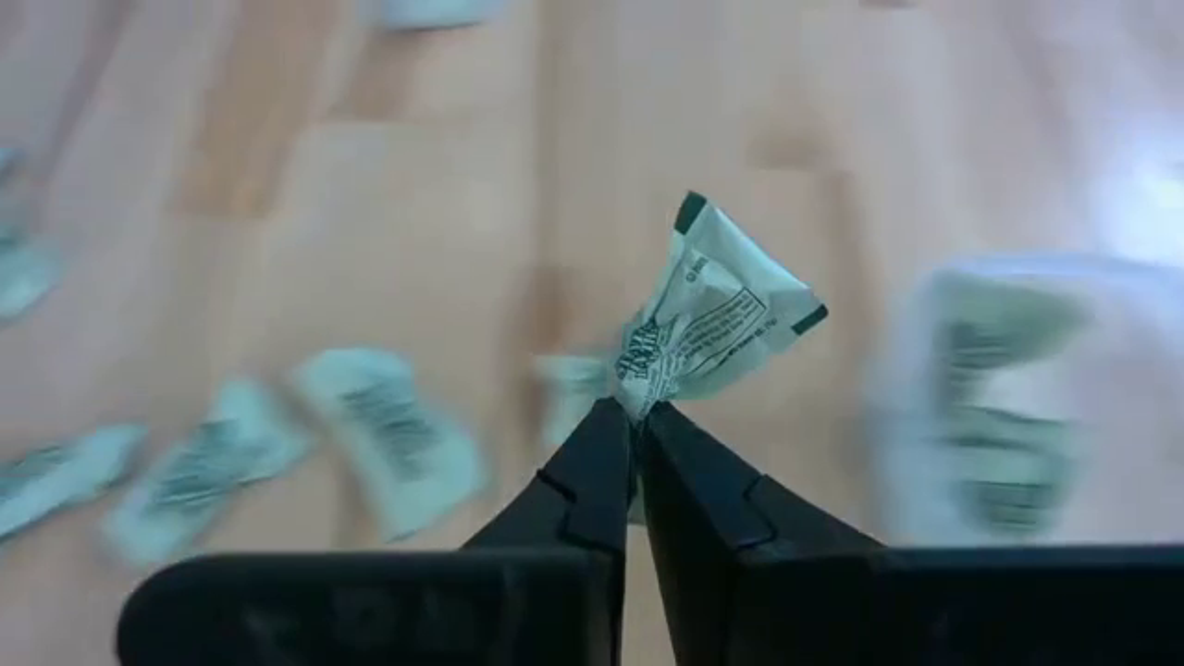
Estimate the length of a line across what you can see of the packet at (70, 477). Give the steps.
Real span ≈ 1.8 cm
Opposite edges: (55, 444), (81, 502)
Span in the image = √((81 - 55)² + (502 - 444)²) = 64 px
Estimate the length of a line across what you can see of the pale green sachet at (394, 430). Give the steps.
Real span ≈ 5.8 cm
Opposite edges: (347, 348), (443, 513)
Span in the image = √((443 - 347)² + (513 - 348)²) = 191 px
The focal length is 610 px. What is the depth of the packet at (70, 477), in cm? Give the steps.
Distance = focal length · real span / span in the image = 610 · 1.8 / 64 = 17.2 cm
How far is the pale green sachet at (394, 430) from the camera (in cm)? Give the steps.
Distance = focal length · real span / span in the image = 610 · 5.8 / 191 = 18.5 cm
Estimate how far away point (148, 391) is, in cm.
19.2
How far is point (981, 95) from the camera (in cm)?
25.4
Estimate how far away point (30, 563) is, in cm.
17.0
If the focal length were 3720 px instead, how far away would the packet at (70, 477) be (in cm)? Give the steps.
Distance = focal length · real span / span in the image = 3720 · 1.8 / 64 = 104.6 cm
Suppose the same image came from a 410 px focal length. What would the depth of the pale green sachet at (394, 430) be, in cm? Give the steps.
Distance = focal length · real span / span in the image = 410 · 5.8 / 191 = 12.5 cm
